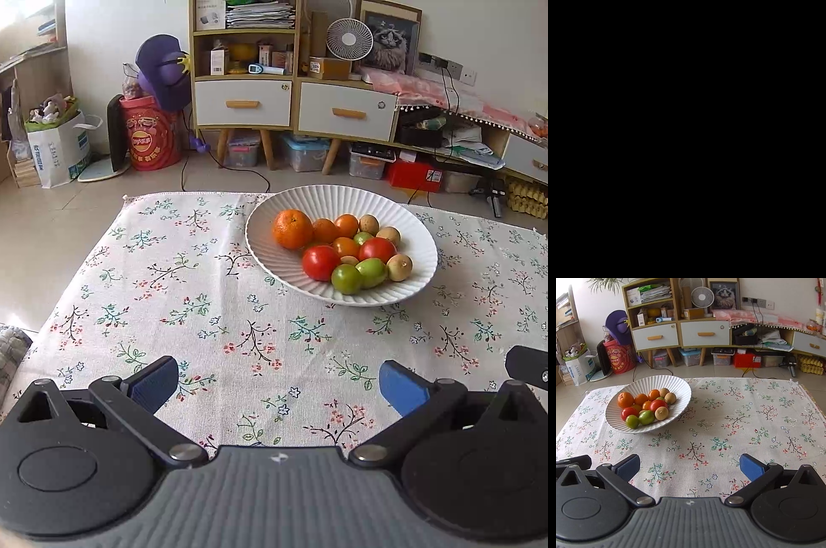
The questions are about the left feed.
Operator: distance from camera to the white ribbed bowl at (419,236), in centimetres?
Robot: roughly 33.1 cm
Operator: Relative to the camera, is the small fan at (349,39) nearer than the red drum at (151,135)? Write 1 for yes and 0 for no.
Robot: 1
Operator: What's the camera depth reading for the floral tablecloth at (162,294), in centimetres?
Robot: roughly 31.2 cm
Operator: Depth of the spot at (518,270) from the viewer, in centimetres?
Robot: roughly 35.8 cm
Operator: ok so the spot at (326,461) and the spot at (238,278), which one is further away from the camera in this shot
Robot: the spot at (238,278)
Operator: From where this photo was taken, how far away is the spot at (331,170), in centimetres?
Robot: roughly 125.8 cm
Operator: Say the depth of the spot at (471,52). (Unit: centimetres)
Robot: roughly 93.8 cm
